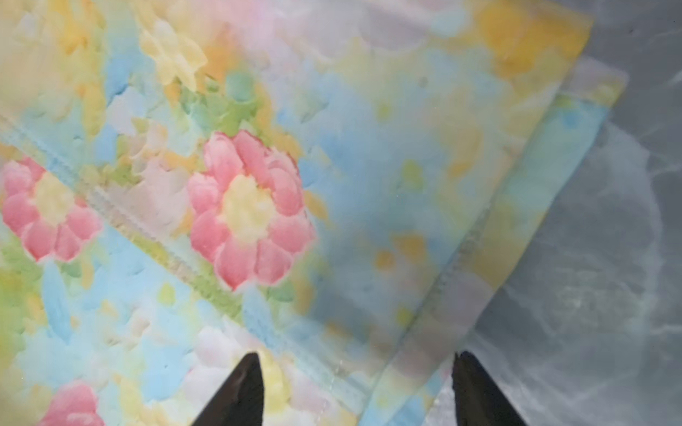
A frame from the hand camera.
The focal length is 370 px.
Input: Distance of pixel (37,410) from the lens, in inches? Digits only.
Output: 6.2
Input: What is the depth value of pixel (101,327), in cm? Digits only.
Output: 14.4
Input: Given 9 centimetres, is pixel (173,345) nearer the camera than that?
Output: no
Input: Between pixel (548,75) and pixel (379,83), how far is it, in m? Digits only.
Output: 0.035
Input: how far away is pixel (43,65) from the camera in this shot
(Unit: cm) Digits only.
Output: 13.4
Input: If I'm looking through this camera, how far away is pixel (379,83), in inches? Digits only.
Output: 3.2
